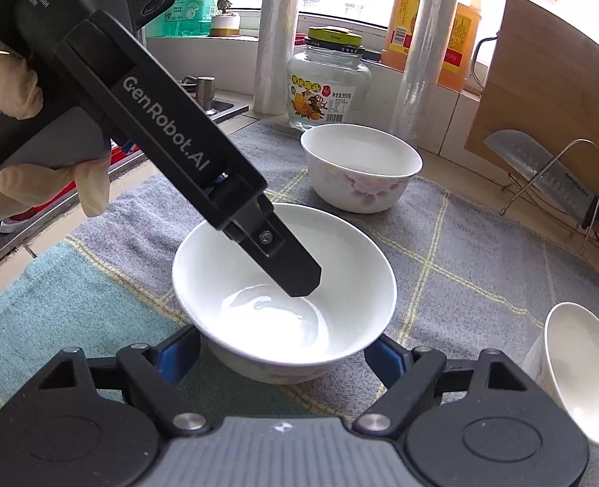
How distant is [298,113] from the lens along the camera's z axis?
40.7 cm

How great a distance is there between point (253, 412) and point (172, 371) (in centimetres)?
6.8

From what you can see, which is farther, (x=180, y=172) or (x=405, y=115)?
(x=405, y=115)

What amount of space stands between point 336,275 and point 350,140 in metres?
0.203

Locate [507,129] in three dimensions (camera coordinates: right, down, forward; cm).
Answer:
(26.3, -14.6, 31.2)

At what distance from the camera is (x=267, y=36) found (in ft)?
1.270

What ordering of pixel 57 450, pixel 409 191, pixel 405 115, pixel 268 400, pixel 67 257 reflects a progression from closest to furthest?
1. pixel 57 450
2. pixel 268 400
3. pixel 67 257
4. pixel 409 191
5. pixel 405 115

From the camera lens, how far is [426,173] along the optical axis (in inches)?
15.35

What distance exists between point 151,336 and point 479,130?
40.9 cm

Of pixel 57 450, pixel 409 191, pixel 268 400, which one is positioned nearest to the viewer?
pixel 57 450

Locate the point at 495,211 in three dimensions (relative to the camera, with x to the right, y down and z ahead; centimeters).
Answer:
(25.8, -4.5, 35.4)

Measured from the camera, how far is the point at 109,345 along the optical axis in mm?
154

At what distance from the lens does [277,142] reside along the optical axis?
383 mm

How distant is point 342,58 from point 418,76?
0.101m

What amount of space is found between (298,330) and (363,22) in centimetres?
60.2

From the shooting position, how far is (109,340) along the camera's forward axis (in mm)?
157

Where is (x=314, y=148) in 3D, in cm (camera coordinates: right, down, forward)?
(1.6, -9.4, 30.1)

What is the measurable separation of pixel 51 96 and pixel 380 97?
45.8 centimetres

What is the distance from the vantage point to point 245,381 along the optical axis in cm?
15.7

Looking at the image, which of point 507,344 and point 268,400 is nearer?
point 268,400

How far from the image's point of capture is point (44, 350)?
140 millimetres

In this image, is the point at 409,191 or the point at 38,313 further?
the point at 409,191

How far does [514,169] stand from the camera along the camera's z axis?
0.325 m
